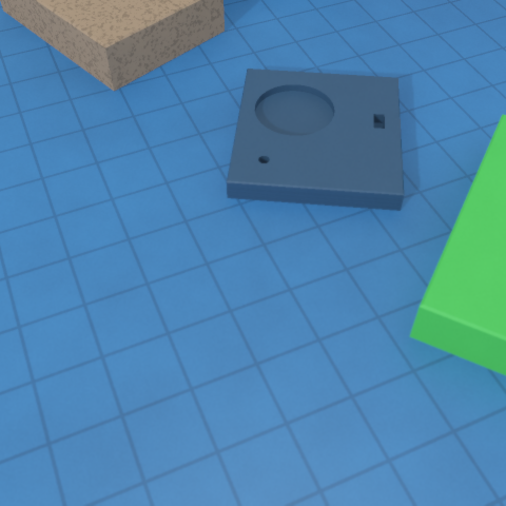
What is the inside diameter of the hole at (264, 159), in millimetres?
4

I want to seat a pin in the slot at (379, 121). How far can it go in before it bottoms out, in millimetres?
5

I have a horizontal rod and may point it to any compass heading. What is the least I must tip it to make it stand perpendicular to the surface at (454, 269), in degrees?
90

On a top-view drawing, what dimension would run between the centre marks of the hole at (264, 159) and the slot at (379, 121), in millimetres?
54

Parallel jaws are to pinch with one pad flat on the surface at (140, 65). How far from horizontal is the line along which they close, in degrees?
0

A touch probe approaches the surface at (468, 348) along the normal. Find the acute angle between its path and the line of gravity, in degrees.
90

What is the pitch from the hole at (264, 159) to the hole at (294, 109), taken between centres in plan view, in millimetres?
34

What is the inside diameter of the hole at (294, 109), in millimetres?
34

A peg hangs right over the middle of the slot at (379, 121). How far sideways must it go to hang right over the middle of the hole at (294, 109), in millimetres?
36

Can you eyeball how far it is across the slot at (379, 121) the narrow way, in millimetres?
4

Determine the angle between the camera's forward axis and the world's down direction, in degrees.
39

